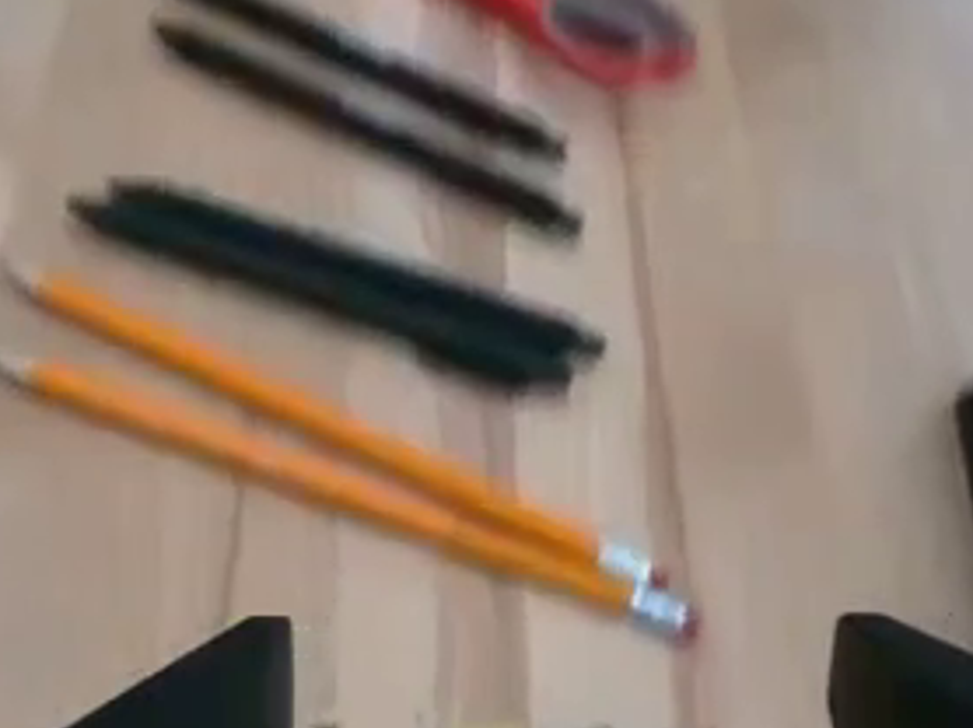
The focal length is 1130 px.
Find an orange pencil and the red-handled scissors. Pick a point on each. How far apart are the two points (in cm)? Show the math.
Orange pencil: at (82, 306), depth ≈ 29.4 cm
Red-handled scissors: at (565, 1), depth ≈ 40.0 cm
Difference across the image ≈ 18.4 cm
Depth difference = 40.0 − 29.4 = 10.6 cm
Straight-line distance = √(difference across the image² + depth difference²) = √(18.4² + 10.6²) = 21.2 cm
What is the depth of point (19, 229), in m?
0.305
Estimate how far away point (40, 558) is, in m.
0.259
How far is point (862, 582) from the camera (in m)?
0.318
